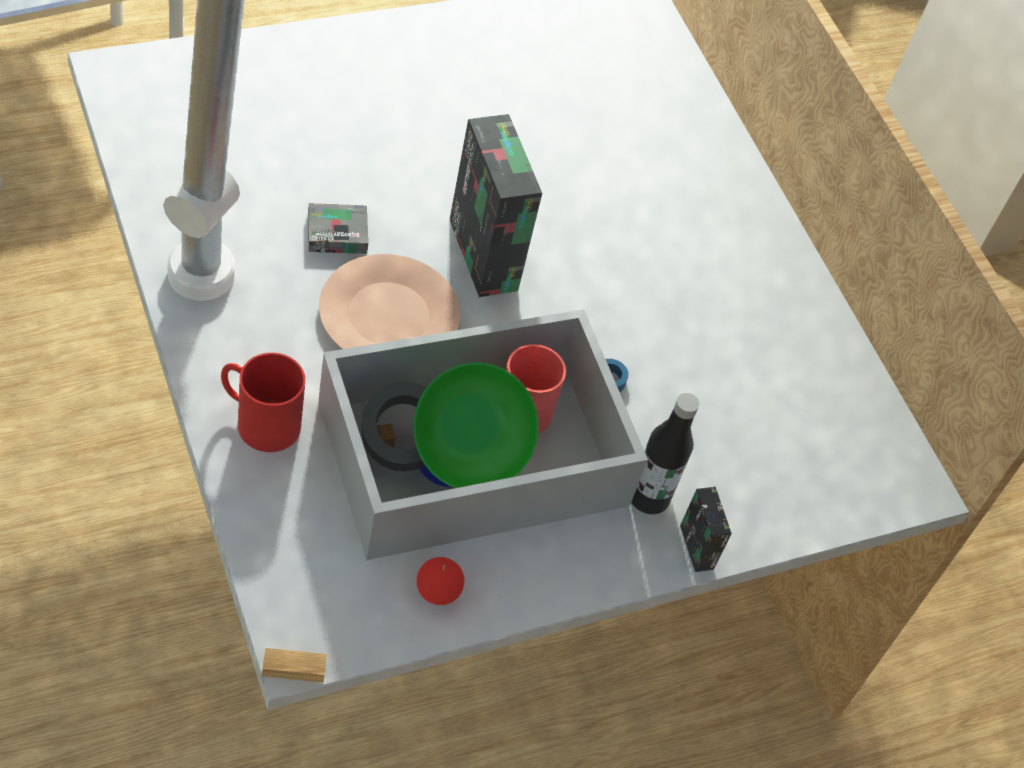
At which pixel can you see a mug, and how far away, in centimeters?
(270,387), 236.1 centimeters

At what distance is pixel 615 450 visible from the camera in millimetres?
2356

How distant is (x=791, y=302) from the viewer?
2645 mm

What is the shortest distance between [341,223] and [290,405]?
406 mm

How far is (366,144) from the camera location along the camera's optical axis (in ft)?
8.87

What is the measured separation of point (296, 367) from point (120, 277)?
3.767 feet

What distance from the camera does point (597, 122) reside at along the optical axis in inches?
110.62

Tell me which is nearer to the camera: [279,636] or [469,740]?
[279,636]

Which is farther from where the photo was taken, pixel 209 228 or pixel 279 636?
pixel 209 228

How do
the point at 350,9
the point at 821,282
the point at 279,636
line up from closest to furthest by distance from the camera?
1. the point at 279,636
2. the point at 821,282
3. the point at 350,9

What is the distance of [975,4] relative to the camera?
11.554 feet

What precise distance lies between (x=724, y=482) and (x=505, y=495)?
1.192 feet

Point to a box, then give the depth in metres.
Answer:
(705, 529), 2.276 metres

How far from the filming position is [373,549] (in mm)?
2247

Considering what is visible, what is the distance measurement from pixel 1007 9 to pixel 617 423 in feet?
5.27

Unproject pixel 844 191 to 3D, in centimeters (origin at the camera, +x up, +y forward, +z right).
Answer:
(29.4, 260.3, 50.8)

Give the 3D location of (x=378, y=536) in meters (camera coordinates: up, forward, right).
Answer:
(-0.199, 2.222, -0.174)

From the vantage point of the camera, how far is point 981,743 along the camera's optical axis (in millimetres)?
3021

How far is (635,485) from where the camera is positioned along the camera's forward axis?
2333mm
